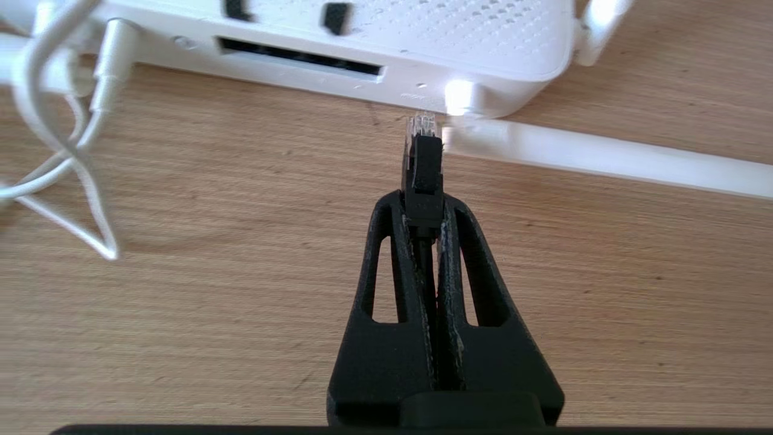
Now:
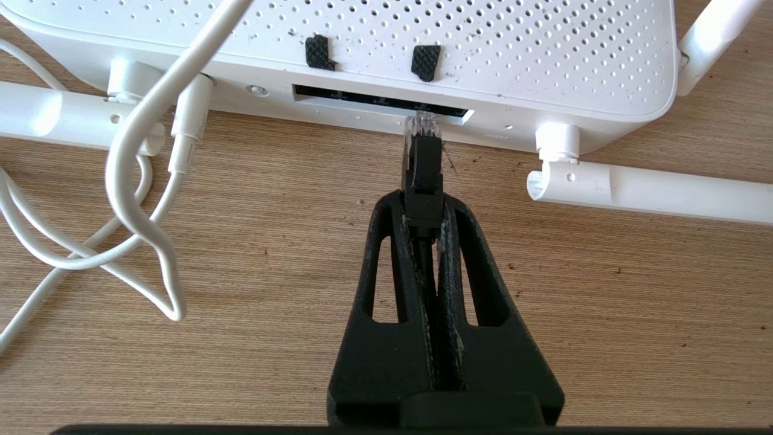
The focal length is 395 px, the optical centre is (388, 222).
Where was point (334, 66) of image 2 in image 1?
[251, 18]
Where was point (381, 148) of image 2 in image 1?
[309, 104]
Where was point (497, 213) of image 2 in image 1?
hidden
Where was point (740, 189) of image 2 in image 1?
[633, 148]
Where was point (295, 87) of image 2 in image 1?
[219, 40]
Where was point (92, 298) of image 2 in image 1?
[24, 233]
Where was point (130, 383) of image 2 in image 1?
[60, 312]
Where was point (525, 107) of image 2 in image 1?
[428, 62]
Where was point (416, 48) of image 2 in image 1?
[328, 4]
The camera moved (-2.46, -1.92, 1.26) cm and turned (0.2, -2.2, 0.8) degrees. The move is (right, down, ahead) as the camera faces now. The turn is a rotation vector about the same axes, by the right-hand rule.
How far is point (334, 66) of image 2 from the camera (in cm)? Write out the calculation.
Same point in image 1: (251, 18)
Lens distortion: small
Without the rotation = (251, 18) rotated by (-0.2, 2.2, -0.8) degrees = (265, 24)
Disparity in x = 265 - 334 = -69 px
Pixels from centre = 265 - 388 = -123 px
Depth = (focal length * move right - pixels from centre * move ahead) / disparity = (395 * (-2.46) - (-123) * 1.26) / (-69) = (-971.7 - (-154.98)) / (-69) = -816.72 / (-69) = 11.8 cm
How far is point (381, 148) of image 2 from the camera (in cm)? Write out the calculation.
Same point in image 1: (309, 104)
Lens distortion: small
Without the rotation = (309, 104) rotated by (-0.2, 2.2, -0.8) degrees = (323, 107)
Disparity in x = 323 - 381 = -58 px
Pixels from centre = 323 - 388 = -65 px
Depth = (focal length * move right - pixels from centre * move ahead) / disparity = (395 * (-2.46) - (-65) * 1.26) / (-58) = (-971.7 - (-81.9)) / (-58) = -889.8 / (-58) = 15.3 cm
